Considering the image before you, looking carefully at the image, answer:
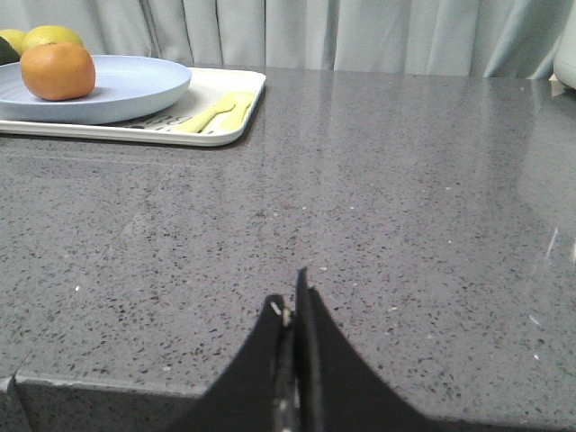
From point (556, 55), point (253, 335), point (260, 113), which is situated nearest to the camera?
point (253, 335)

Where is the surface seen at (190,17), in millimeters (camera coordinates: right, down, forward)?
(-149, -295, 700)

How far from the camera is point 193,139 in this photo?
395mm

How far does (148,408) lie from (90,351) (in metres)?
0.038

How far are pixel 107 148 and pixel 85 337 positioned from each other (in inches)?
9.13

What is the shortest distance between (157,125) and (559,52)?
562 millimetres

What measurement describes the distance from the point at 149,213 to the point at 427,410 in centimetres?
20.6

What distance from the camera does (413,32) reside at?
69.1cm

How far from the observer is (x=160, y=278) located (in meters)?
0.240

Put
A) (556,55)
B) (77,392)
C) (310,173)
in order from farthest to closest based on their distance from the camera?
(556,55)
(310,173)
(77,392)

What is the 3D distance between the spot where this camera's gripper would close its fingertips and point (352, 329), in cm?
10.3

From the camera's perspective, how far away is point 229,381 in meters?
0.075

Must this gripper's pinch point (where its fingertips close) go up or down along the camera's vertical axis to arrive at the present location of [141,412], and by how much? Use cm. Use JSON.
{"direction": "down", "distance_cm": 5.2}

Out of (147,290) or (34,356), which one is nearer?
(34,356)

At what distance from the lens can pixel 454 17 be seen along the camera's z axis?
66.9 cm

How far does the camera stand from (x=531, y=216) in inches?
12.40

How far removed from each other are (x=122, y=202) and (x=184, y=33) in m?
0.493

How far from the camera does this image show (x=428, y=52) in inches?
27.65

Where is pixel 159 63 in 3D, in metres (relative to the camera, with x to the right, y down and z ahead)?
(-0.160, -0.182, 0.570)

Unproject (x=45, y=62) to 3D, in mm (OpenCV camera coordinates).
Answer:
(-243, -145, 453)

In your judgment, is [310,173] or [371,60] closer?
[310,173]

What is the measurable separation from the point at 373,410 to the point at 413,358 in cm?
14.4

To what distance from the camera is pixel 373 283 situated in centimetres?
24.2

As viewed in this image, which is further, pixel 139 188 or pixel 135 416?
pixel 139 188

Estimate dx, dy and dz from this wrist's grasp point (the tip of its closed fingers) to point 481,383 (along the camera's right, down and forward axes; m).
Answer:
(0.079, 0.043, 0.071)

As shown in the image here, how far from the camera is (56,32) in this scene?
57.2cm

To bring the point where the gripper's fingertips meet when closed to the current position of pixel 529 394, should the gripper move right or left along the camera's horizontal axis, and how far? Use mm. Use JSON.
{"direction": "right", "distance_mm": 97}
